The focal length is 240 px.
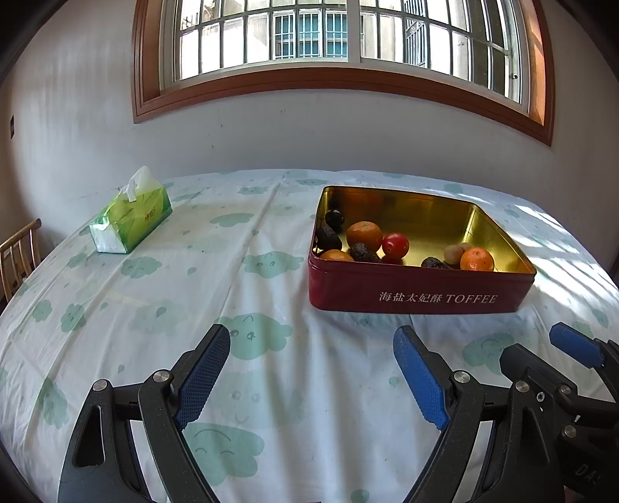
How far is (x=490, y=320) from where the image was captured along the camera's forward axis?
7.06 inches

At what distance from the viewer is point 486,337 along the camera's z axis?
16.5 centimetres

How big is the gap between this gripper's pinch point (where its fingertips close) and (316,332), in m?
0.06

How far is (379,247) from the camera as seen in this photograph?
0.26 meters

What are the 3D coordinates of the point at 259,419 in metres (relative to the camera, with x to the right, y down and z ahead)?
(-0.033, 0.099, 0.124)

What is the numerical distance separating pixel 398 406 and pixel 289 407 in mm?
72

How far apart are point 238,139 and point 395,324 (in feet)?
2.22

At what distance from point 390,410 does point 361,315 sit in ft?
0.29

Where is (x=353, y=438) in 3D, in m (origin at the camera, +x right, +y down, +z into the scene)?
(0.026, 0.107, 0.114)

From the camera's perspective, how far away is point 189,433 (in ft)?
0.36

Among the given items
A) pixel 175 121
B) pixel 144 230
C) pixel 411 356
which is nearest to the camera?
pixel 411 356

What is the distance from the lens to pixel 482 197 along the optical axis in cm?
45.8

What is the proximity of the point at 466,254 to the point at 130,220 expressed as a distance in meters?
0.44

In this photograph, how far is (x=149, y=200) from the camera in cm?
31.1

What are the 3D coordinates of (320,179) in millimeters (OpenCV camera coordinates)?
(22, -177, 487)

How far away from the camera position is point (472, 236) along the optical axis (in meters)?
0.30

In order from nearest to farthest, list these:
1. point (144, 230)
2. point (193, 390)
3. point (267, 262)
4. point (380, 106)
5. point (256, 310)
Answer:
point (193, 390) < point (256, 310) < point (267, 262) < point (144, 230) < point (380, 106)

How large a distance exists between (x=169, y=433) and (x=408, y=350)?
0.10 m

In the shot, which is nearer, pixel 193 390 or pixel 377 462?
pixel 193 390

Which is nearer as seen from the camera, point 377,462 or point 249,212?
point 377,462

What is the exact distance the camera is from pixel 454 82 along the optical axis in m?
0.51

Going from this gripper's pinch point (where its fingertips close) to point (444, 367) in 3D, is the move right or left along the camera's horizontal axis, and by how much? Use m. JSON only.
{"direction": "right", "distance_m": 0.052}

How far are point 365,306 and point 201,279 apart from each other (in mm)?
167

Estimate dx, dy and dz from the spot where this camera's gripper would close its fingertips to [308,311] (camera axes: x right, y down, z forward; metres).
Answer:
(-0.001, 0.007, 0.070)

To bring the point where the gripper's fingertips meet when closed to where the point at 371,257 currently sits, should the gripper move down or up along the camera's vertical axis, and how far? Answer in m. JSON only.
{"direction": "up", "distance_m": 0.039}

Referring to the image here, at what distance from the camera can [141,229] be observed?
0.29m

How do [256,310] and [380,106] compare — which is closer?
[256,310]
